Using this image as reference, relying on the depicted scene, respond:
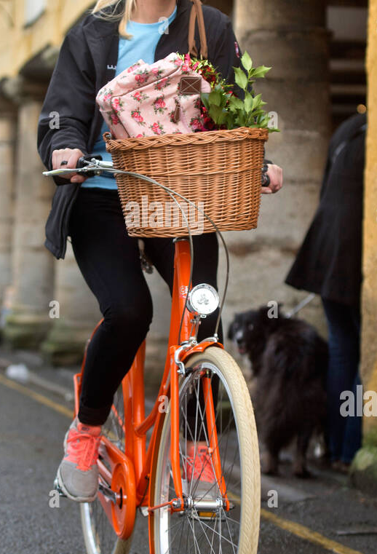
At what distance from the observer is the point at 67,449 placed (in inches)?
162

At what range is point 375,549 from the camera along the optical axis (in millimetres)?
5006

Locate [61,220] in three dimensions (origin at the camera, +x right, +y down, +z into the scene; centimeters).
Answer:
(-39, -18, 383)

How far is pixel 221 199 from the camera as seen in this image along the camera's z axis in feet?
11.1

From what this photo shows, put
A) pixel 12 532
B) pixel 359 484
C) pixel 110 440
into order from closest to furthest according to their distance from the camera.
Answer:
pixel 110 440 → pixel 12 532 → pixel 359 484

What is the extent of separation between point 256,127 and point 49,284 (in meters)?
12.3

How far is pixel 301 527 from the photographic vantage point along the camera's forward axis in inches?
213

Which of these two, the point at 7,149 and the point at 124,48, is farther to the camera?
the point at 7,149

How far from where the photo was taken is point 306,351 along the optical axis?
6492mm

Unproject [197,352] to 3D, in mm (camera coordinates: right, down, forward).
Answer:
(26, 217, 3550)

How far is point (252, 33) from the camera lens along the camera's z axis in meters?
8.27

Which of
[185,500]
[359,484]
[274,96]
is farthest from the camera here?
[274,96]

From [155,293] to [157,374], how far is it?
0.83 meters

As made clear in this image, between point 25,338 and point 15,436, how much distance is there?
7117 mm

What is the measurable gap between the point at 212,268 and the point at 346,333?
10.2 ft

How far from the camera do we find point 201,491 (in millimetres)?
3486

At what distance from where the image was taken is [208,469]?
11.5ft

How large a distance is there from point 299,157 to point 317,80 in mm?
548

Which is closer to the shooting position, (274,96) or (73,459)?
(73,459)

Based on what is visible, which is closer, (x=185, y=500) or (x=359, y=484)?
(x=185, y=500)

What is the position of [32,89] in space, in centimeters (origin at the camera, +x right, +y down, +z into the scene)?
(-195, -233, 1533)

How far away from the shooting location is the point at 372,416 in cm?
614

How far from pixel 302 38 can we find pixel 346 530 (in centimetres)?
402
